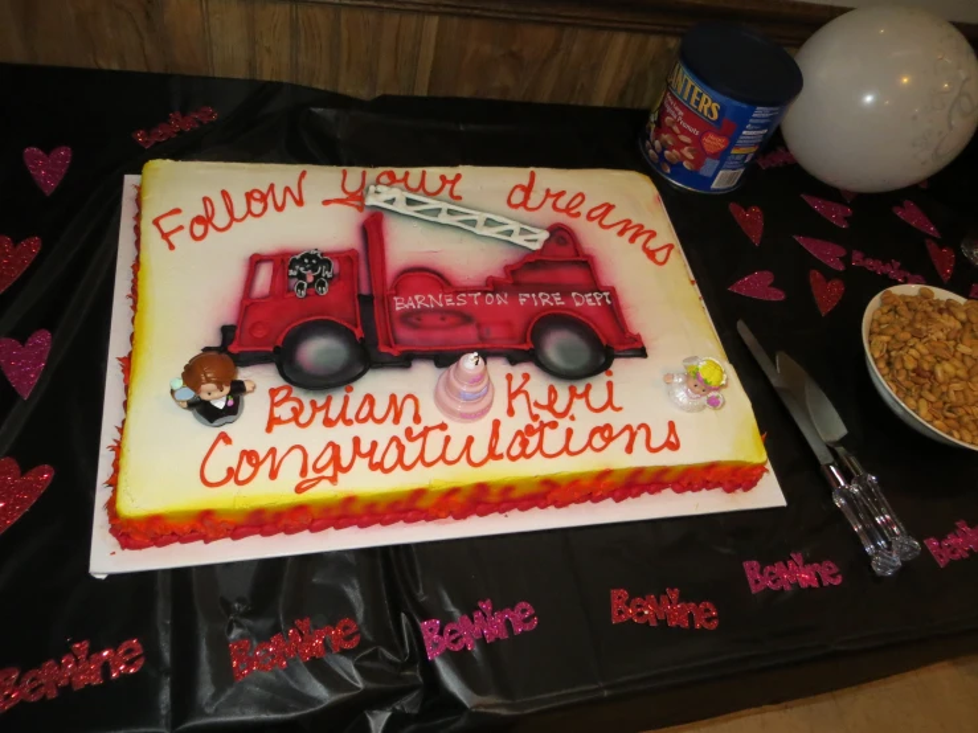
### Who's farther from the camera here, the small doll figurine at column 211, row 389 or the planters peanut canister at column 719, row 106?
the planters peanut canister

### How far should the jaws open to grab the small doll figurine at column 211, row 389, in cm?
roughly 4.8 centimetres

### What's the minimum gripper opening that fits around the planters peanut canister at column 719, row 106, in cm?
roughly 10.9 centimetres

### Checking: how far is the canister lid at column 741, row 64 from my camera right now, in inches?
roughly 39.4 inches

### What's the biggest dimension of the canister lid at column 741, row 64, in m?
roughly 0.119 metres

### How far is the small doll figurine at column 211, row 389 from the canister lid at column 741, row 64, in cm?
roughly 57.9 centimetres

